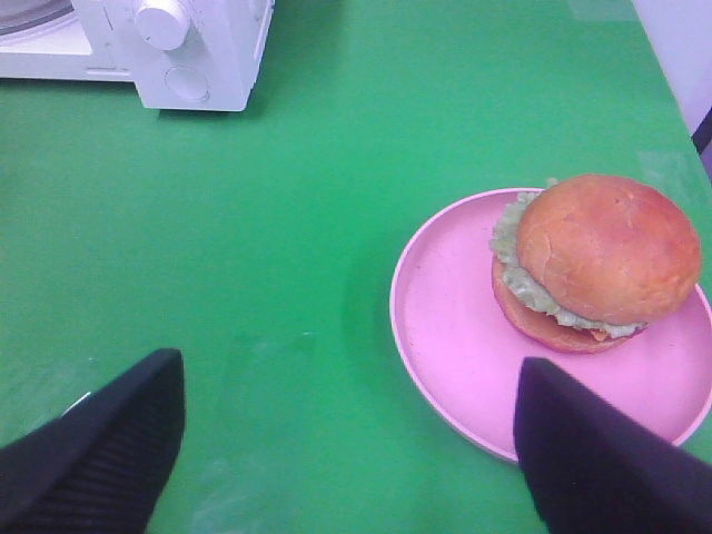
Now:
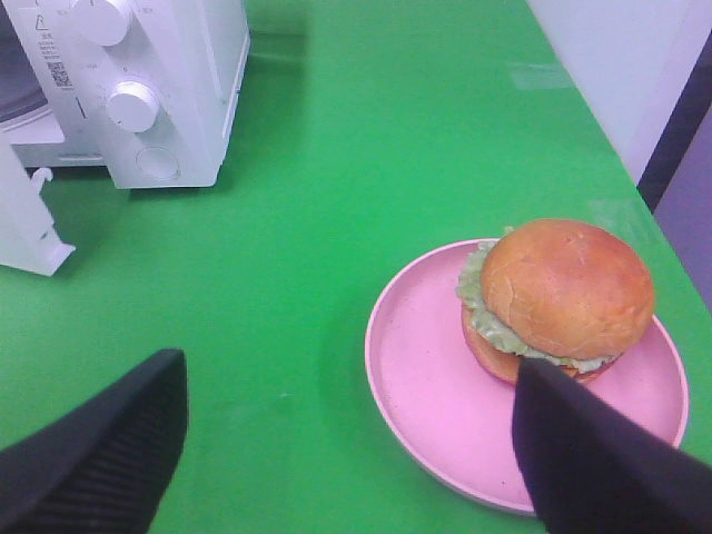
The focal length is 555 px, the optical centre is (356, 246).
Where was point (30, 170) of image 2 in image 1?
[57, 82]
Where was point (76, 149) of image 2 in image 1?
[103, 63]
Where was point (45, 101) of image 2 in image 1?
[70, 9]
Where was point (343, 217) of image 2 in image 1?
[376, 153]
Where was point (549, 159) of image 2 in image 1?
[601, 102]
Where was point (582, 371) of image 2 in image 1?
[613, 335]
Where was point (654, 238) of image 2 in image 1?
[705, 197]
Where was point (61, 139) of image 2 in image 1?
[88, 51]
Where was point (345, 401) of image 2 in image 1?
[367, 344]
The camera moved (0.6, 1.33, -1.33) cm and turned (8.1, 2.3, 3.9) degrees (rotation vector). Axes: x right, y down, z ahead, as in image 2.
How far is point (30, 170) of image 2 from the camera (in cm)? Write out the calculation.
Match in image 1: (57, 82)
Lens distortion: small
Without the rotation = (57, 82) rotated by (-8.1, -2.3, -3.9) degrees = (29, 183)
Shift in y = 183 - 170 = 13 px
Pixels from centre = 183 - 246 = -63 px
Depth = (focal length * move down - pixels from centre * move ahead) / shift = (555 * 1.33 - (-63) * (-1.33)) / 13 = (738.15 - 83.79) / 13 = 654.36 / 13 = 50.3 cm
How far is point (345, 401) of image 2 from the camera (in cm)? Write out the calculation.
Match in image 1: (367, 344)
Lens distortion: small
Without the rotation = (367, 344) rotated by (-8.1, -2.3, -3.9) degrees = (354, 427)
Shift in y = 427 - 401 = 26 px
Pixels from centre = 427 - 246 = 181 px
Depth = (focal length * move down - pixels from centre * move ahead) / shift = (555 * 1.33 - 181 * (-1.33)) / 26 = (738.15 - (-240.73)) / 26 = 978.88 / 26 = 37.6 cm
